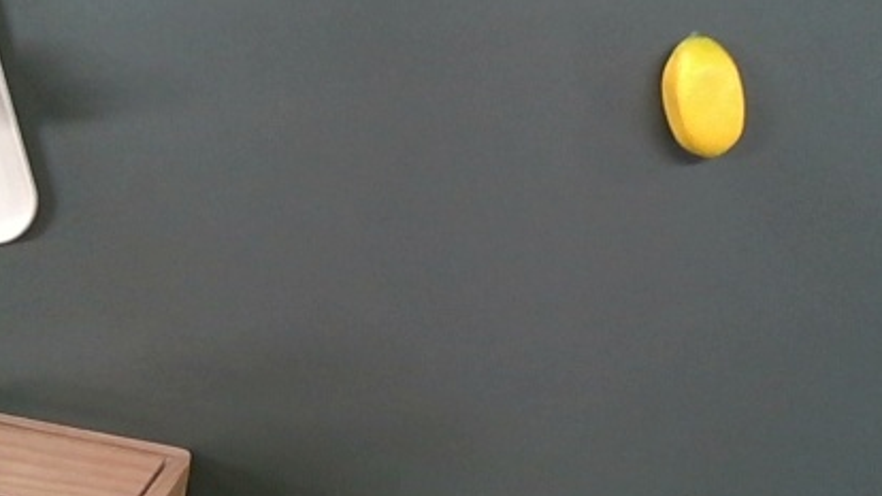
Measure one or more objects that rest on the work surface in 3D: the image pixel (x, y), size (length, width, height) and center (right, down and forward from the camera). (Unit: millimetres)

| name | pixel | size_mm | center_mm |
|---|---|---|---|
| yellow lemon | [701, 86] | [84, 50, 40] | [179, -106, 566] |

